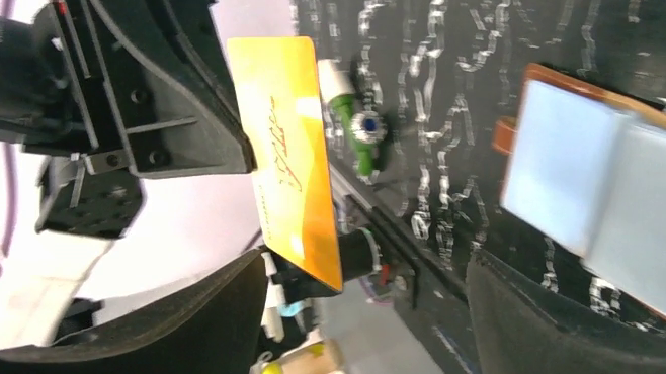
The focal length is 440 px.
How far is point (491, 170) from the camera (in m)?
0.343
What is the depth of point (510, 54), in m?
0.293
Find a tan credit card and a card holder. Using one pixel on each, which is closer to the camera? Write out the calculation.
Tan credit card: at (273, 62), depth ≈ 14.1 cm
Card holder: at (664, 199), depth ≈ 21.5 cm
Depths: 14.1 < 21.5
Closer to the camera: tan credit card
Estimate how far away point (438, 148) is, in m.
0.403
